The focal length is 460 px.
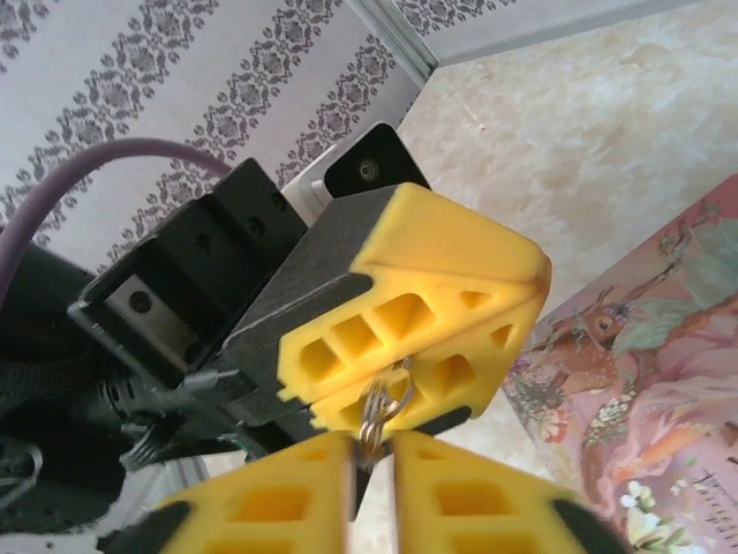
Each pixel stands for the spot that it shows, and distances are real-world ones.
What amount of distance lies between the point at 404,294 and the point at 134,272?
0.236ft

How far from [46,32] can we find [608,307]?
678mm

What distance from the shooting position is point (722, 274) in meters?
0.22

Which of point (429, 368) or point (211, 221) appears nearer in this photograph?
point (429, 368)

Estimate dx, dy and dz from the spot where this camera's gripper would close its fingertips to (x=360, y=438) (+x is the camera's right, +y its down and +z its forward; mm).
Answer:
(-3, 2, 14)

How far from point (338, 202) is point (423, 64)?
0.76 m

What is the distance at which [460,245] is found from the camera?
9.3 cm

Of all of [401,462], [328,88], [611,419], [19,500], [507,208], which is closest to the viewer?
[401,462]

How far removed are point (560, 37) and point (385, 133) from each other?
20.05 inches

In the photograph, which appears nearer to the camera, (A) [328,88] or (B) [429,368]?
(B) [429,368]

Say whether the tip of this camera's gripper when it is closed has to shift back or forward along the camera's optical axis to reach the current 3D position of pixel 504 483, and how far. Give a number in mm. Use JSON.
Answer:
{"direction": "back", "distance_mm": 23}

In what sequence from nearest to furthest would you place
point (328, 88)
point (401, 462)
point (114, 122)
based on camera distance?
point (401, 462)
point (114, 122)
point (328, 88)

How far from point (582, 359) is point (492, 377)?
0.550 ft

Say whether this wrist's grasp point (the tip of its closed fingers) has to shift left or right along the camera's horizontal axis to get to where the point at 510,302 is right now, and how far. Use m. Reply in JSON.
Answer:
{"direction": "right", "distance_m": 0.027}

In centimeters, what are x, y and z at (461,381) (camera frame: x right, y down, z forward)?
(2.1, 2.3, 10.4)

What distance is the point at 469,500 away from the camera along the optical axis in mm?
72

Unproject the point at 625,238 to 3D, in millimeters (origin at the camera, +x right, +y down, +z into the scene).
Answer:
(203, -34, 356)

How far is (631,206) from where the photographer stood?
0.37 meters

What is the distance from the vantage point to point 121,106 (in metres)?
0.60

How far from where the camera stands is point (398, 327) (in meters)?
0.10

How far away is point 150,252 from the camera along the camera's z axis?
0.395 ft

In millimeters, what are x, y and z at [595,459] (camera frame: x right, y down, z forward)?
(108, 85, 215)

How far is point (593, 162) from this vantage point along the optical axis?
41.6cm

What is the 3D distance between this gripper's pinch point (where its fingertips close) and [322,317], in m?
0.03

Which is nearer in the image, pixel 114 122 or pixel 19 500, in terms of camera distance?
pixel 19 500

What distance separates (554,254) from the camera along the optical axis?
0.40m

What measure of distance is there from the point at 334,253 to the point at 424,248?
0.066ft
